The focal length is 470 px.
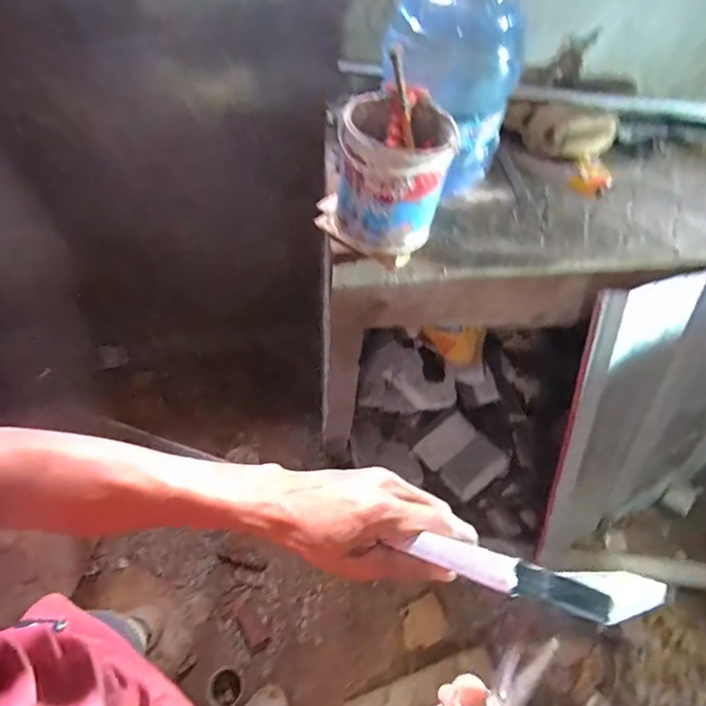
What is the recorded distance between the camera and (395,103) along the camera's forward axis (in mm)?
735

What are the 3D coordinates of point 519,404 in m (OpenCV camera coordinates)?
(0.626, 0.193, 1.751)

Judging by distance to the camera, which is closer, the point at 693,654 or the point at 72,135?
the point at 72,135

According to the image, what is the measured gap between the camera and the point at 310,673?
1.21m

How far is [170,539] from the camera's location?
1363 millimetres

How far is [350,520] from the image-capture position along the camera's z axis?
31.9 cm

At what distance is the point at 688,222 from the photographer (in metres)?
0.93

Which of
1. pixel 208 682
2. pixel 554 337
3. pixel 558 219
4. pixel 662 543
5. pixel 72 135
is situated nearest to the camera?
pixel 558 219

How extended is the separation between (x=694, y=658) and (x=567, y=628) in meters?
0.32

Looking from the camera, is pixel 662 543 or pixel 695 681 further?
pixel 662 543

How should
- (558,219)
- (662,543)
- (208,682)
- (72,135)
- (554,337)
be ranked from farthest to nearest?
1. (554,337)
2. (662,543)
3. (208,682)
4. (72,135)
5. (558,219)

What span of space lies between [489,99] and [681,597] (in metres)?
1.39

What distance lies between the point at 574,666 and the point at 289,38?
1682mm

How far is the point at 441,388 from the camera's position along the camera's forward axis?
1496 mm

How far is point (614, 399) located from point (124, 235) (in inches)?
52.31

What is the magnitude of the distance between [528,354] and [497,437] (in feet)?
1.09

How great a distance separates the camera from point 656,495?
4.678ft

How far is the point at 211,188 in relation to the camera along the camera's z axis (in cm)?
120.4

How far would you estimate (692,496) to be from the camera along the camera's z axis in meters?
1.43

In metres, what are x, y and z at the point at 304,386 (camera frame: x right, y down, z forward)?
(-0.162, 0.113, 1.561)

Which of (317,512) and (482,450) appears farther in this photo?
(482,450)

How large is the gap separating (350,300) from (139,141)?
2.078ft

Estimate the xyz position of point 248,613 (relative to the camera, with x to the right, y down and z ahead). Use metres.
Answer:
(-0.280, 0.697, 1.247)
